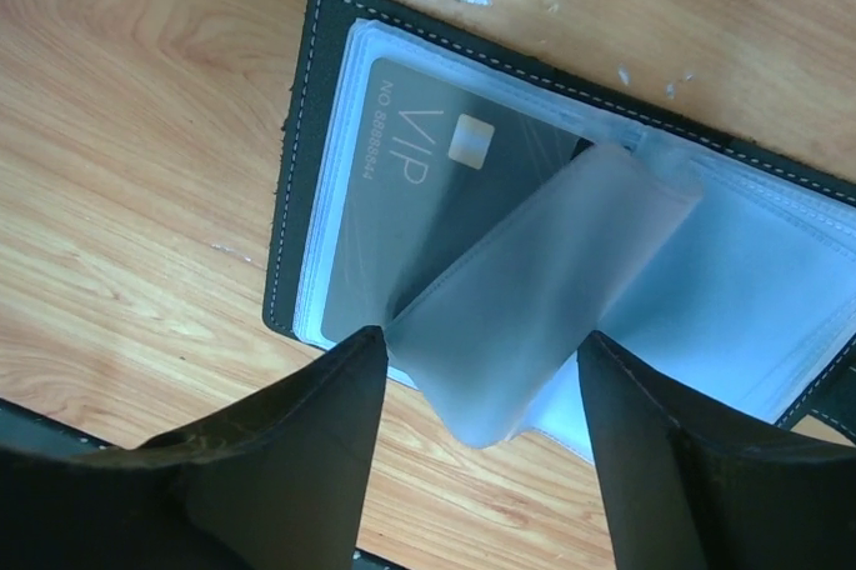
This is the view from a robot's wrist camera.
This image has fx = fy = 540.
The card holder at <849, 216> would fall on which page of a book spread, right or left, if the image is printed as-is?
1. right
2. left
1. right
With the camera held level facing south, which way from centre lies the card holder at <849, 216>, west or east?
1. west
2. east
1. west
